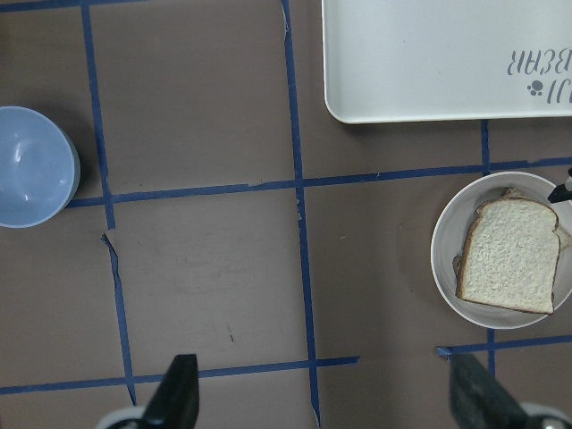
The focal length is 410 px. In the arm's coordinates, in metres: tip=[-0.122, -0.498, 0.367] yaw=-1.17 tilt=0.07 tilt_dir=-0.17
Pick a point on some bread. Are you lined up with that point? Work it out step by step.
Bread: pixel (507, 263)
Where the gripper would land: (289, 246)
Gap right in the picture ≈ 0.264 m
Gap up in the picture ≈ -0.023 m
Picture right, in the arm's axes = (cos(yaw), sin(yaw)) = (cos(-1.17), sin(-1.17)) = (0.390, -0.921)
Picture up, in the arm's axes = (-sin(yaw), cos(yaw)) = (0.921, 0.390)
Move = gap right * picture right + gap up * picture up = 0.264 * (0.390, -0.921) + (-0.023) * (0.921, 0.390) = (0.082, -0.252) m
Target = tip + move = (-0.122, -0.498) + (0.082, -0.252) = (-0.040, -0.750) m
Length of the move = sqrt(0.082^2 + (-0.252)^2) = 0.265 m
Lined up (within 0.02 m)? 0.265 >= 0.02, so no
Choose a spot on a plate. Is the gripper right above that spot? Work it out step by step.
Plate: pixel (453, 222)
Where the gripper would land: (289, 246)
Gap right in the picture ≈ 0.210 m
Gap up in the picture ≈ 0.026 m
Picture right, in the arm's axes = (cos(yaw), sin(yaw)) = (cos(-1.17), sin(-1.17)) = (0.390, -0.921)
Picture up, in the arm's axes = (-sin(yaw), cos(yaw)) = (0.921, 0.390)
Move = gap right * picture right + gap up * picture up = 0.210 * (0.390, -0.921) + 0.026 * (0.921, 0.390) = (0.106, -0.183) m
Target = tip + move = (-0.122, -0.498) + (0.106, -0.183) = (-0.016, -0.681) m
Length of the move = sqrt(0.106^2 + (-0.183)^2) = 0.211 m
Lined up (within 0.02 m)? 0.211 >= 0.02, so no
